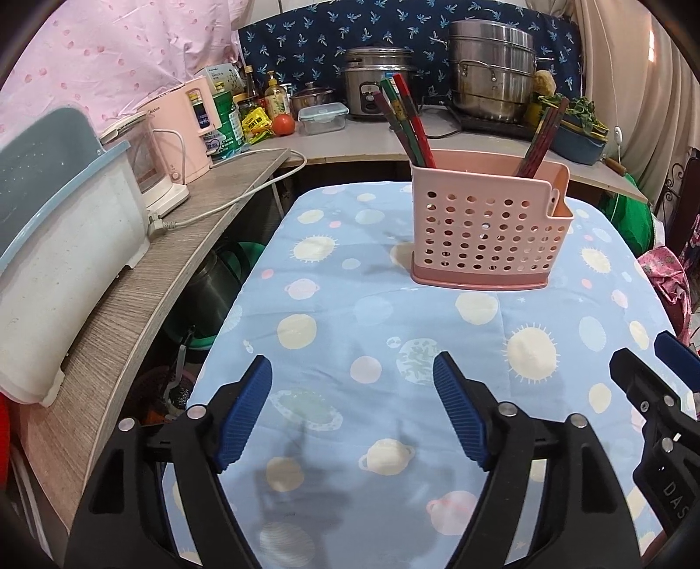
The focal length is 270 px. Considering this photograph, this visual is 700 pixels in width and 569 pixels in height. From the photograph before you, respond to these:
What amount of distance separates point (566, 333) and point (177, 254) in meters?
0.51

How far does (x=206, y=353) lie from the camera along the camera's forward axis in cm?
50.5

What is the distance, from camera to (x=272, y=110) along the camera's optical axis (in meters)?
0.81

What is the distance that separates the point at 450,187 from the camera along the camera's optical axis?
22.2 centimetres

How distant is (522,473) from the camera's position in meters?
0.04

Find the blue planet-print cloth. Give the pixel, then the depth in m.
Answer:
(332, 315), 0.303 m

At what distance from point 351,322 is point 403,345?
2.48 inches

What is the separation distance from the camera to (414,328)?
0.905 feet

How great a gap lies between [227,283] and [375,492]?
529 millimetres

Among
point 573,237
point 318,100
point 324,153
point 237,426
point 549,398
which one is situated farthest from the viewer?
point 318,100

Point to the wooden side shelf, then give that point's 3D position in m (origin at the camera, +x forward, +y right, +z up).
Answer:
[145, 285], at (0.286, -0.278, -0.002)

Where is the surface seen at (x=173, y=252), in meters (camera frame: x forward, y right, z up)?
(0.326, -0.255, 0.045)

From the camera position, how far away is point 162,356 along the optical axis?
1.640 ft

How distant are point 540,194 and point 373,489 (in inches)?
11.77

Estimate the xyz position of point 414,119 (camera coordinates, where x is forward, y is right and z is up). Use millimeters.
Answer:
(187, 53, 135)

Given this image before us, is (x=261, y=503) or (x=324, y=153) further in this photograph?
(x=324, y=153)

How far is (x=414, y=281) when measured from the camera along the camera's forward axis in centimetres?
32.4

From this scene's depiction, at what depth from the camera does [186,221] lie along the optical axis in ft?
1.20

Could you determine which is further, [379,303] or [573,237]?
[573,237]

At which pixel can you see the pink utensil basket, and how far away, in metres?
[486,236], 0.251 metres
